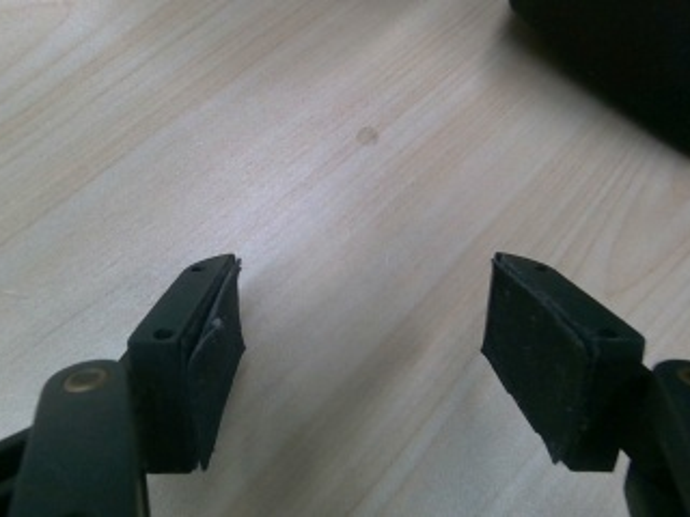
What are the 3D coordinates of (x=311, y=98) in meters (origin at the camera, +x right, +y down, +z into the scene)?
(-0.010, -0.047, 0.137)

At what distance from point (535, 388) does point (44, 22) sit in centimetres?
15.4

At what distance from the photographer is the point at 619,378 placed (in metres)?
0.07

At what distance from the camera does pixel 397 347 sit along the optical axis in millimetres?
122

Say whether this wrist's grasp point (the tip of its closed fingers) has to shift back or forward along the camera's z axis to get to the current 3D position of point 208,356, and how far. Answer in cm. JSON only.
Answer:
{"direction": "back", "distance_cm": 3.9}

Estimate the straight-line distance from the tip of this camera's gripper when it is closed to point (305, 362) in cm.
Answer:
2.3

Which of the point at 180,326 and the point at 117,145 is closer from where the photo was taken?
the point at 180,326

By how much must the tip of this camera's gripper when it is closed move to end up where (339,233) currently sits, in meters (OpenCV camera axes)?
(-0.005, -0.014, 0.014)

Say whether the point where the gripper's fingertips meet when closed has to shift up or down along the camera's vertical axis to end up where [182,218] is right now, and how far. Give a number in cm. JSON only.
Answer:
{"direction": "up", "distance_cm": 1.8}

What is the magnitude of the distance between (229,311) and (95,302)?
0.146 feet

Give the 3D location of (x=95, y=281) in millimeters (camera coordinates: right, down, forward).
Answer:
(-61, 6, 111)

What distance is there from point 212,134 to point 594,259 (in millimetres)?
116

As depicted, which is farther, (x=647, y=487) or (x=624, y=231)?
(x=624, y=231)

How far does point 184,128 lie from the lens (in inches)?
4.98

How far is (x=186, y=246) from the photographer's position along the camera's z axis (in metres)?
0.12

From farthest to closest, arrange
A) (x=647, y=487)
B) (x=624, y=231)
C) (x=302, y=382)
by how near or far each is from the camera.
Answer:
(x=624, y=231)
(x=302, y=382)
(x=647, y=487)

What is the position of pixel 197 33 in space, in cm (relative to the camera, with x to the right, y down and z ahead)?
(-4.4, -6.6, 13.5)

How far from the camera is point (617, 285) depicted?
5.55 inches

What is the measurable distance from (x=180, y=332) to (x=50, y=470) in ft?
0.08

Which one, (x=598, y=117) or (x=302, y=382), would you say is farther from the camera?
(x=598, y=117)

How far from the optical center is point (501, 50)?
0.16 m

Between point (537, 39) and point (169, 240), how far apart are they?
13.7 centimetres

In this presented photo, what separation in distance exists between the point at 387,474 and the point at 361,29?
0.13 metres

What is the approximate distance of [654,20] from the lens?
13.6cm

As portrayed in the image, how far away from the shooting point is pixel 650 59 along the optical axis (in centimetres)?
14.4

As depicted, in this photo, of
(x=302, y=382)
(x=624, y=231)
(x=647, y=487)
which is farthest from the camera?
(x=624, y=231)

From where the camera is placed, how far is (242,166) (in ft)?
0.42
